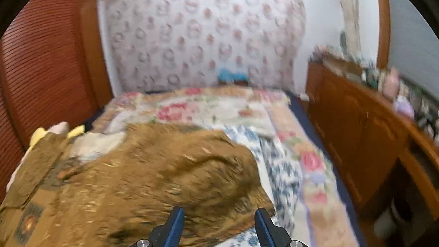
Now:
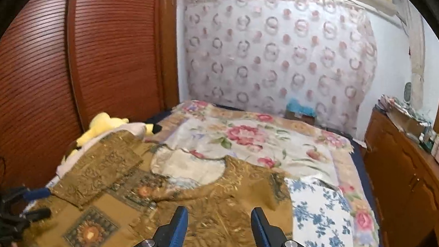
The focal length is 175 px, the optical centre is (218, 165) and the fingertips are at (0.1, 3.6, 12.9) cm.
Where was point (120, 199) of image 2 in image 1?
[47, 188]
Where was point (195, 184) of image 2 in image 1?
[98, 155]
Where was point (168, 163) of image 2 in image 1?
[81, 146]
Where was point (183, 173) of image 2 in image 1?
[91, 150]
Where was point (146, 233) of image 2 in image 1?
[60, 206]
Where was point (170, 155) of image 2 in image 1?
[83, 139]
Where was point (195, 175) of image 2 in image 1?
[99, 148]
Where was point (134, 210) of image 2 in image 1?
[54, 192]
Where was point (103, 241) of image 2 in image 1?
[36, 225]
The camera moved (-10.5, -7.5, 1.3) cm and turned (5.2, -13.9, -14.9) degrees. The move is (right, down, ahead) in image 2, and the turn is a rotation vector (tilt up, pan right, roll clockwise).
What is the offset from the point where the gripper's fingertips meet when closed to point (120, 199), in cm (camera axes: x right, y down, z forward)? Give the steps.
Same point in image 1: (47, 188)
Lens distortion: too large to triangulate
Depth: about 27.6 cm
Right of the camera: about -17.7 cm
Down from the camera: about 6.1 cm
Offset = (right, down, depth) - fingertips = (-17.7, 6.1, 27.6) - (0.1, 3.6, 12.9) = (-17.8, 2.5, 14.7) cm
Would closing now pinch that exact spot? no
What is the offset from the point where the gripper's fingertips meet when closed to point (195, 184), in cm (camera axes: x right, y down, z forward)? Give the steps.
Same point in image 1: (98, 155)
Lens distortion: too large to triangulate
Depth: about 31.1 cm
Right of the camera: about -4.2 cm
Down from the camera: about 3.5 cm
Offset = (right, down, depth) - fingertips = (-4.2, 3.5, 31.1) - (0.1, 3.6, 12.9) = (-4.3, -0.1, 18.2) cm
Would closing now pinch that exact spot? no
